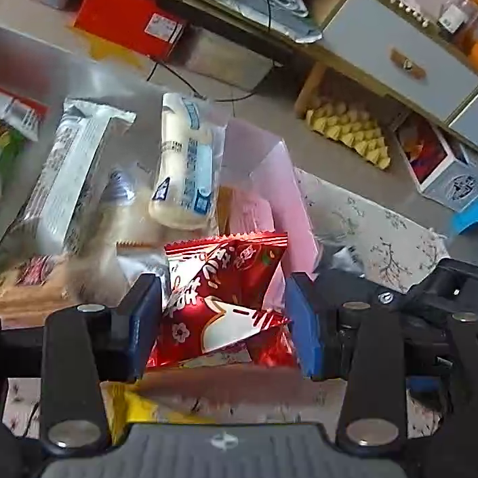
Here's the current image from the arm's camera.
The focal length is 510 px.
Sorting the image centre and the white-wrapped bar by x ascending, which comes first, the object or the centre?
the object
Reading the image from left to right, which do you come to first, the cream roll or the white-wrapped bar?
the white-wrapped bar
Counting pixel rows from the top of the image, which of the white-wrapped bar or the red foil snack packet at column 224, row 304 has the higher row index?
the red foil snack packet
